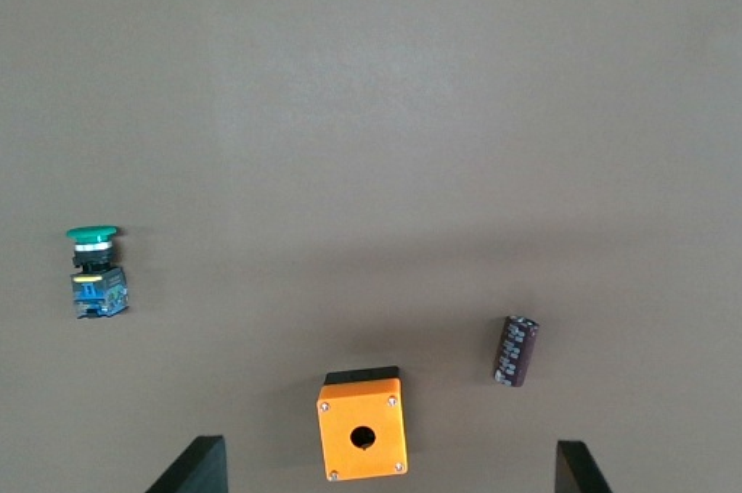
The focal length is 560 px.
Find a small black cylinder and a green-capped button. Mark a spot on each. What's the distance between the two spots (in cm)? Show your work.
Small black cylinder: at (519, 335), depth ≈ 52.5 cm
Green-capped button: at (83, 234), depth ≈ 47.5 cm
Gap across the image ≈ 39.0 cm
Depth gap = 52.5 - 47.5 = 5.0 cm
Straight-line distance = sqrt(gap across the image^2 + depth gap^2) = sqrt(39.0^2 + 5.0^2) = 39.3 cm
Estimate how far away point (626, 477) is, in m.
0.581
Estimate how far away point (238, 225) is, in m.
0.510
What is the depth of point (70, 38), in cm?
47.3
